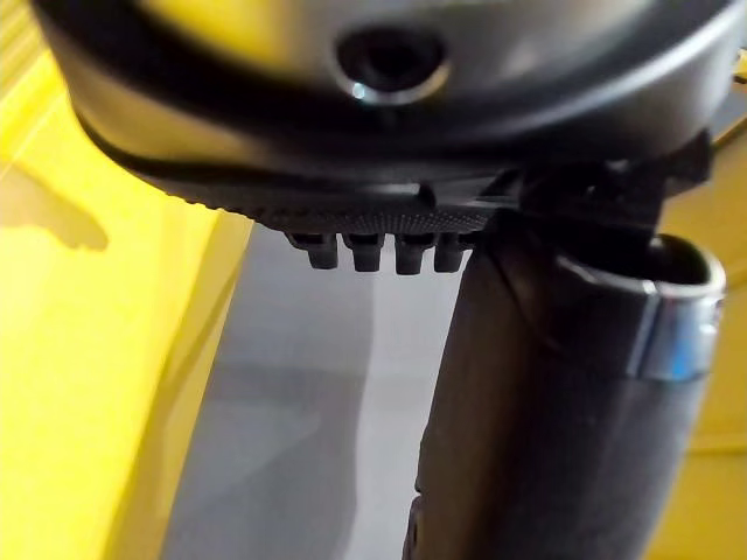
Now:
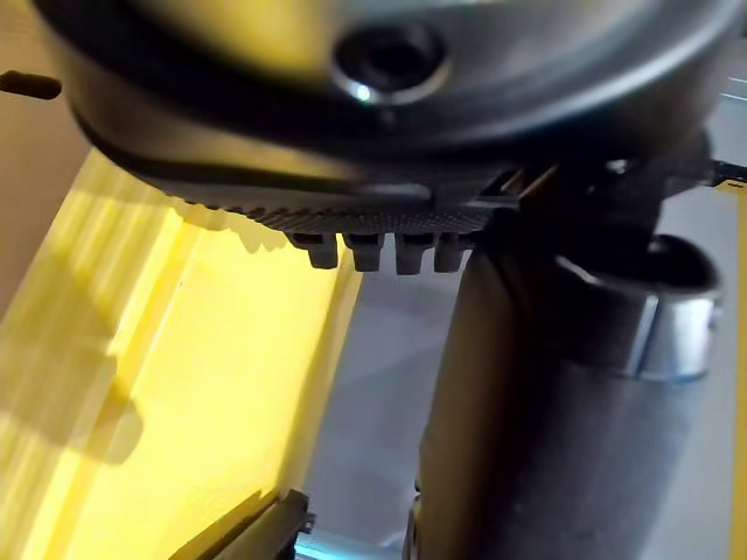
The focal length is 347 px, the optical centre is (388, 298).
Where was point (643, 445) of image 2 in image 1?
moved
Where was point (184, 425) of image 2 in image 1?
out of view
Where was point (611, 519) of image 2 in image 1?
moved
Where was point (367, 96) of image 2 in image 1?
moved
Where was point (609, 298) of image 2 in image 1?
on the gripper
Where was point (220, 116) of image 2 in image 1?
on the gripper
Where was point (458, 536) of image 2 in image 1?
on the gripper
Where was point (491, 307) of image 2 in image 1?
on the gripper
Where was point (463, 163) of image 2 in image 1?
on the gripper
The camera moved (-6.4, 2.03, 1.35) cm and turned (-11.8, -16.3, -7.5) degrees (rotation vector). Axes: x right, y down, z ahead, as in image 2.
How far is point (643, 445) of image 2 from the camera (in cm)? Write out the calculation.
Match in image 1: it moved, so can't triangulate
Estimated depth ≈ 4.7 cm
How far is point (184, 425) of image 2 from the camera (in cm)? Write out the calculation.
Match in image 1: out of view, so can't triangulate
Estimated depth ≈ 16.5 cm
